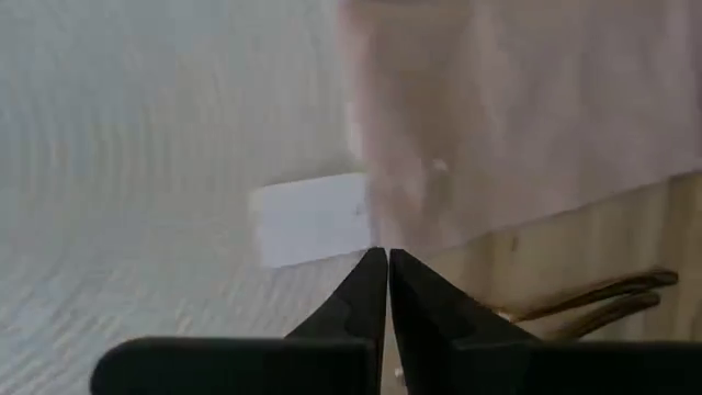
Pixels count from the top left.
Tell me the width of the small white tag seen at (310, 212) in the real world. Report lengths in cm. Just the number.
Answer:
5.1
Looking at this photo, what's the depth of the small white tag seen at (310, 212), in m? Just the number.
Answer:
0.160
